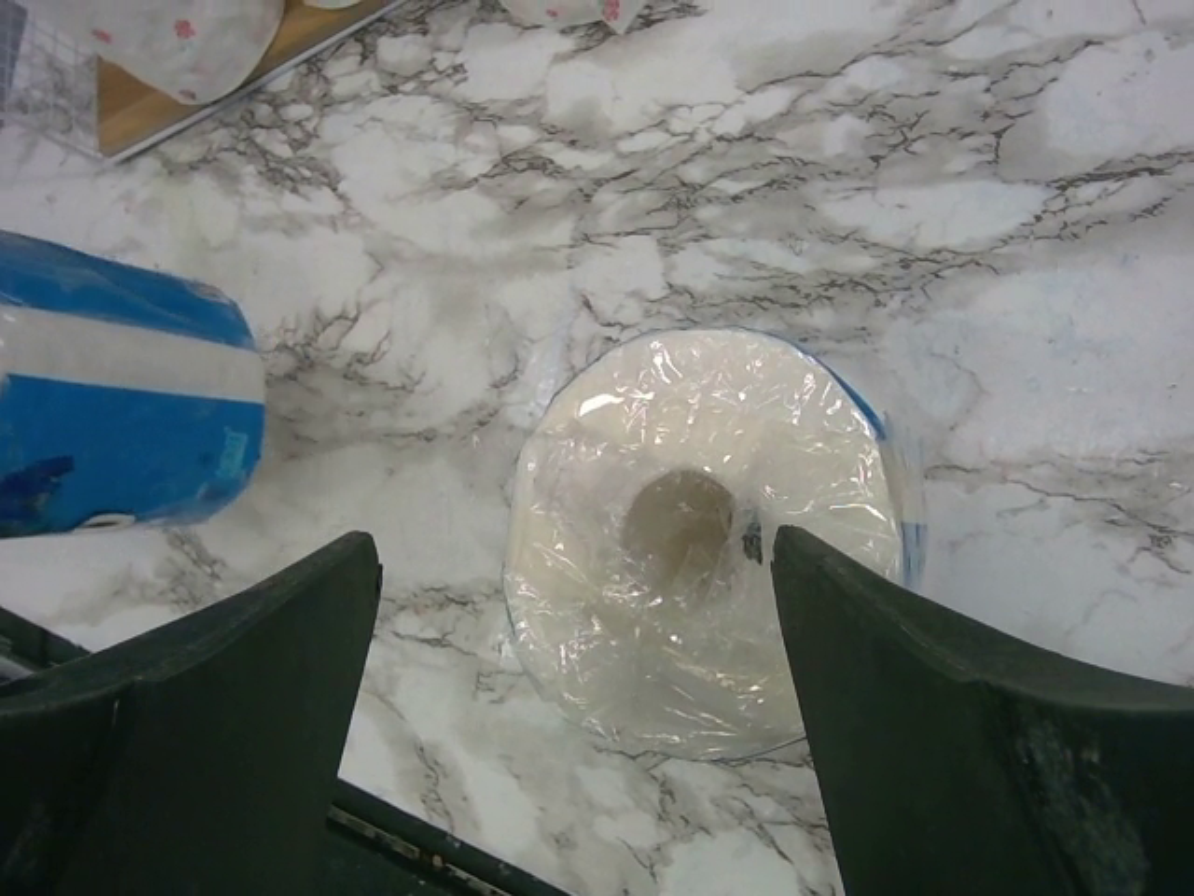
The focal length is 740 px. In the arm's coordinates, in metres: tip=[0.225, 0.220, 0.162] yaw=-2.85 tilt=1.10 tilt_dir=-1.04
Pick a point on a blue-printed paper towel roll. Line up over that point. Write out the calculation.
Blue-printed paper towel roll: pixel (131, 364)
Spot straight below the gripper: (650, 554)
Error right in the image ≈ -0.179 m
Error up in the image ≈ 0.067 m
Image right, in the arm's axes = (cos(yaw), sin(yaw)) = (cos(-2.85), sin(-2.85)) = (-0.958, -0.287)
Image up, in the arm's axes = (-sin(yaw), cos(yaw)) = (0.287, -0.958)
Move = error right × image right + error up × image up = -0.179 × (-0.958, -0.287) + 0.067 × (0.287, -0.958) = (0.191, -0.013) m
New position = tip + move = (0.225, 0.220) + (0.191, -0.013) = (0.416, 0.207) m
Length of the move = √(0.191² + (-0.013)²) = 0.191 m
Lined up before moving (within 0.02 m)? 0.191 ≥ 0.02, so no
